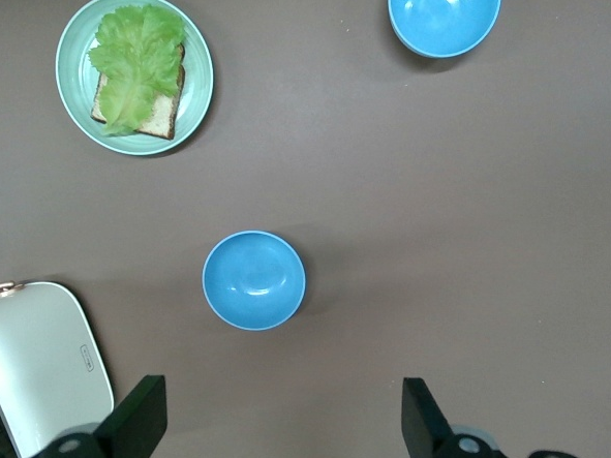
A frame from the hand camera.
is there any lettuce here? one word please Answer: yes
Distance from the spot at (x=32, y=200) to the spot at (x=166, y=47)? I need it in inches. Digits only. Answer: 11.3
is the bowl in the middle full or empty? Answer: it's empty
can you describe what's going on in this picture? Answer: a plain grey-brown surface is seen from above, with a pale green plate holding bread and lettuce at the top left and blue bowls in the middle and at the top right. a shiny white rounded object is partly in view at the lower left, and dark gripper fingers poke in along the bottom edge.
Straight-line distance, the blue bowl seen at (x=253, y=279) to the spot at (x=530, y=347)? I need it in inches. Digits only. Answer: 16.8
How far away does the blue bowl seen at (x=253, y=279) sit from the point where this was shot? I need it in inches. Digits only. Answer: 22.4
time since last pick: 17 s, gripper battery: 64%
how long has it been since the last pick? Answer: 17 s
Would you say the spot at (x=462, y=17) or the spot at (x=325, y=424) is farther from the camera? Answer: spot at (x=325, y=424)
